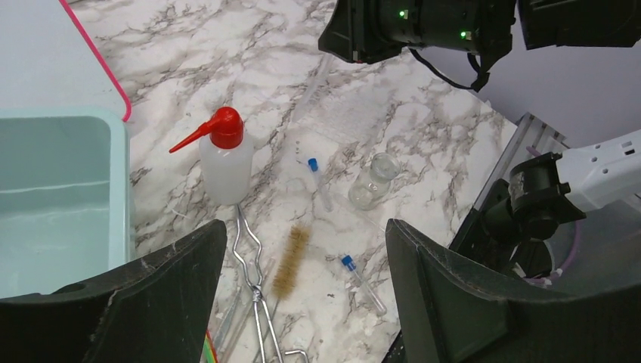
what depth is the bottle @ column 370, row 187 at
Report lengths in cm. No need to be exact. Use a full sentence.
The camera is separated from the bottle @ column 370, row 187 by 43 centimetres.
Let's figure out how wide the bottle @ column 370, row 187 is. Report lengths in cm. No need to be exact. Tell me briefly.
Measured across, the bottle @ column 370, row 187 comes to 4 centimetres.
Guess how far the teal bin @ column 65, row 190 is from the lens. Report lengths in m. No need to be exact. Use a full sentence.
The camera is separated from the teal bin @ column 65, row 190 by 0.35 metres.
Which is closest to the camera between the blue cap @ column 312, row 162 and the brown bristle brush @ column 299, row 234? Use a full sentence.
The blue cap @ column 312, row 162 and the brown bristle brush @ column 299, row 234 differ in depth, and the closer of them is the brown bristle brush.
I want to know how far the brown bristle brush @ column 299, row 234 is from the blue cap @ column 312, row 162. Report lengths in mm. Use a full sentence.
Taking depth into account, the brown bristle brush @ column 299, row 234 and the blue cap @ column 312, row 162 are 116 millimetres apart.
